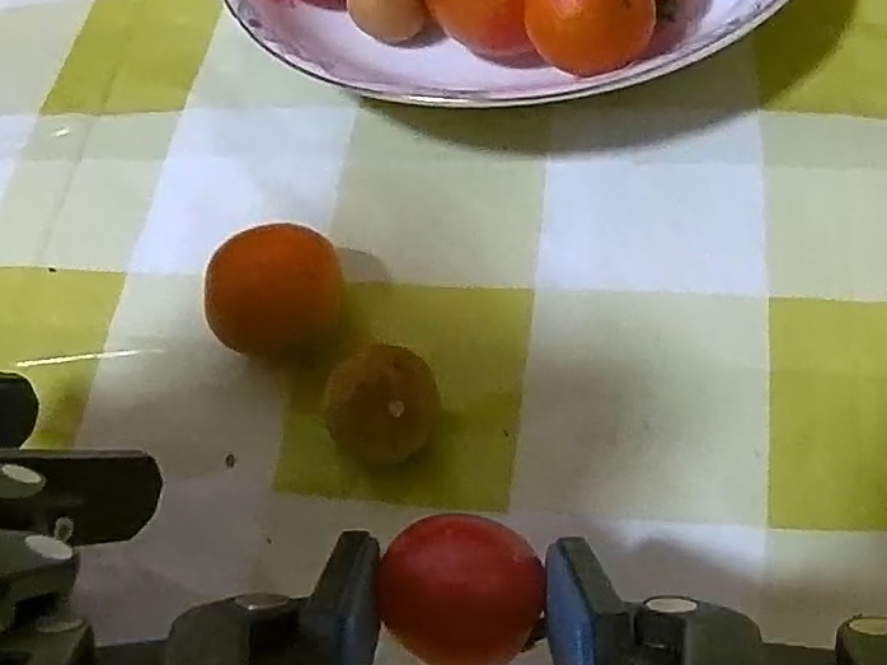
Question: If the photo is revealed on screen with a downward wipe, which of the large tomato seen at (459,582) or the small brown fruit seen at (381,406) shows up first?
Answer: the small brown fruit

Question: If a wiper moved leftward across the whole photo, which would it pass later, the orange seen at (275,279) or the large tomato seen at (459,582)?
Answer: the orange

Question: A caption banner slides in from one edge of the photo. From which edge, top or bottom, must it come to cover the small brown fruit seen at (381,406) before the large tomato seen at (459,582)?
Answer: top

Question: If the large tomato seen at (459,582) were put where the small brown fruit seen at (381,406) is and the small brown fruit seen at (381,406) where the large tomato seen at (459,582) is, would the small brown fruit seen at (381,406) be moving away from the camera?
Answer: no

Question: Sweeping a sheet leftward across the whole view, which ends up covered last: the orange seen at (275,279) or the large tomato seen at (459,582)?
Answer: the orange

